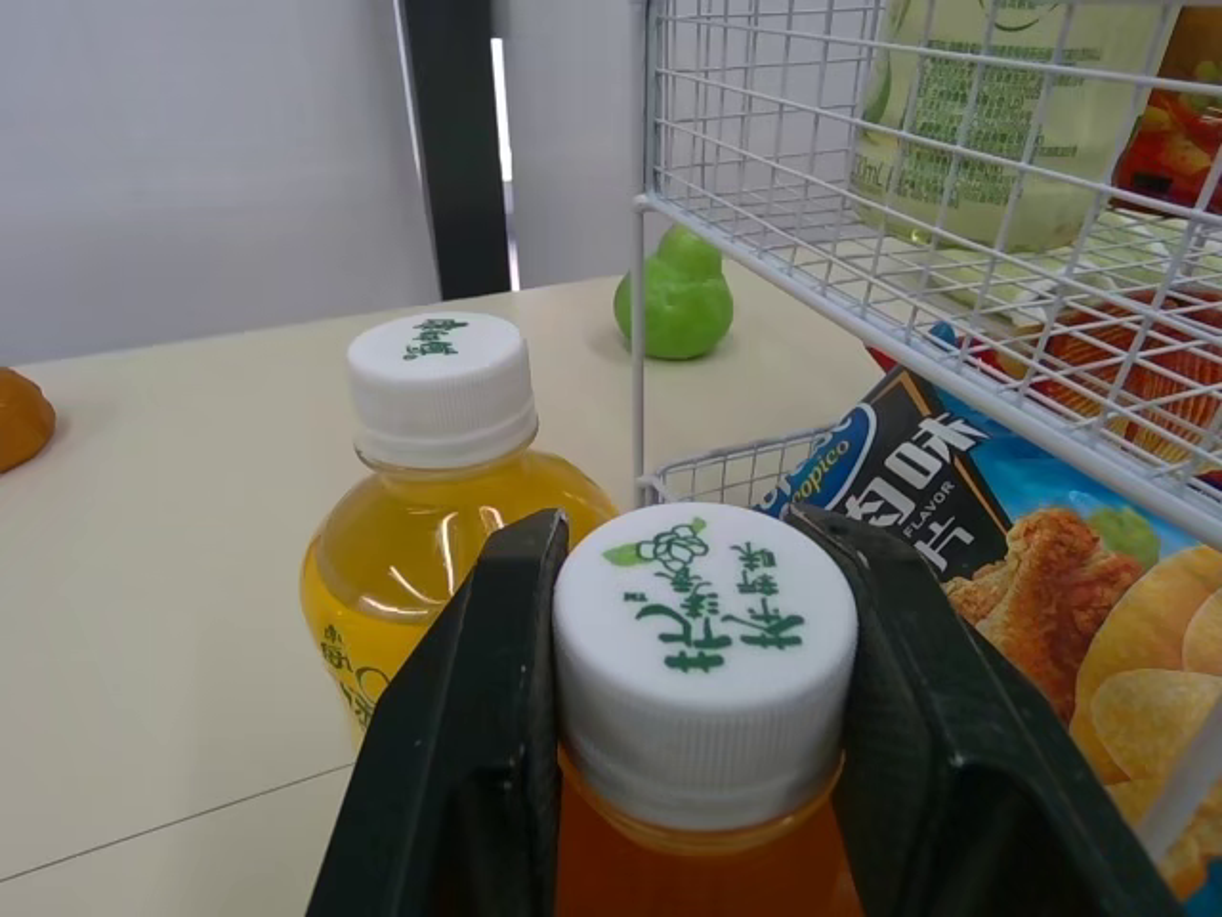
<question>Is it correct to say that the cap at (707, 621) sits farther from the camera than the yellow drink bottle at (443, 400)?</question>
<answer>No</answer>
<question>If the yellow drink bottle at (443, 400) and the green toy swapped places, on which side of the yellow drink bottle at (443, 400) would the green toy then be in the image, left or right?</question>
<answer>Left</answer>
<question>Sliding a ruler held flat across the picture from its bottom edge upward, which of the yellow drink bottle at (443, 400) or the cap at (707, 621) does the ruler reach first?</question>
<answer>The cap</answer>
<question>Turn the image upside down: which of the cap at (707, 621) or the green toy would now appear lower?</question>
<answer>The green toy</answer>
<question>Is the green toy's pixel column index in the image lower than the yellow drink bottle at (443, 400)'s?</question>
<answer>No</answer>
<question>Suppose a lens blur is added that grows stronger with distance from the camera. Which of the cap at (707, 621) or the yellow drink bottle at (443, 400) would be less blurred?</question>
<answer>The cap</answer>
